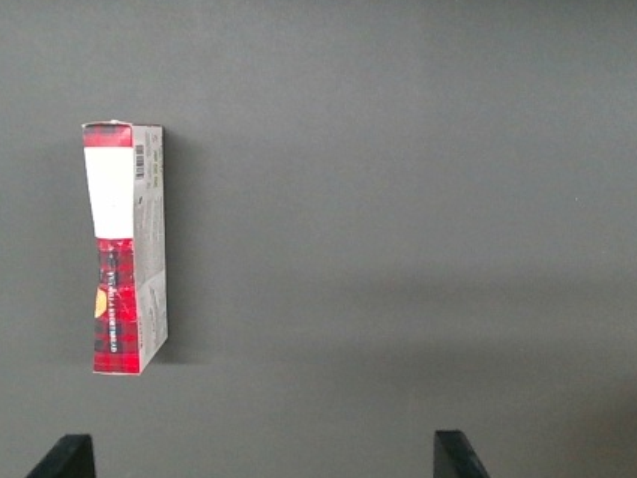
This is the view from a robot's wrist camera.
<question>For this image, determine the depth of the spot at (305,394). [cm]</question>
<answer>57.1 centimeters</answer>
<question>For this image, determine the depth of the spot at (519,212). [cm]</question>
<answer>54.4 centimeters</answer>
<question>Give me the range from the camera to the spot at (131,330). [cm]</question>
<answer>45.2 centimeters</answer>
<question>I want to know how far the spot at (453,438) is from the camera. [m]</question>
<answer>0.131 meters</answer>
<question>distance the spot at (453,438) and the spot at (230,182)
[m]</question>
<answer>0.425 meters</answer>
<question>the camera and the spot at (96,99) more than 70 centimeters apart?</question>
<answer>no</answer>
